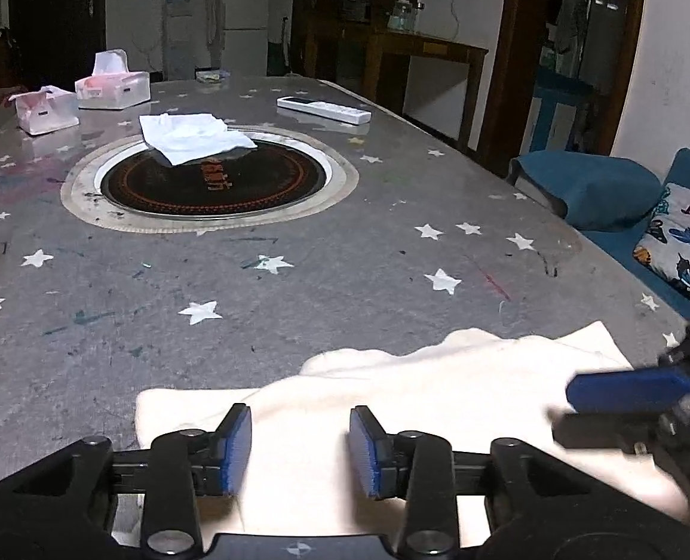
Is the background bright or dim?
Fairly dim
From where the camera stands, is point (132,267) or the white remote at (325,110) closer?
Point (132,267)
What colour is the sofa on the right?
The sofa is teal blue.
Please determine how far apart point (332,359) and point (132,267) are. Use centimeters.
16.3 cm
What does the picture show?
A gripper is over a cream cloth on a grey table with white stars, with tissue packs, a remote and a round dark inset further back.
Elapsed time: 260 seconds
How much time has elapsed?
260 seconds
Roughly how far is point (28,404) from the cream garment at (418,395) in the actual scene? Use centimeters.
19.1 cm
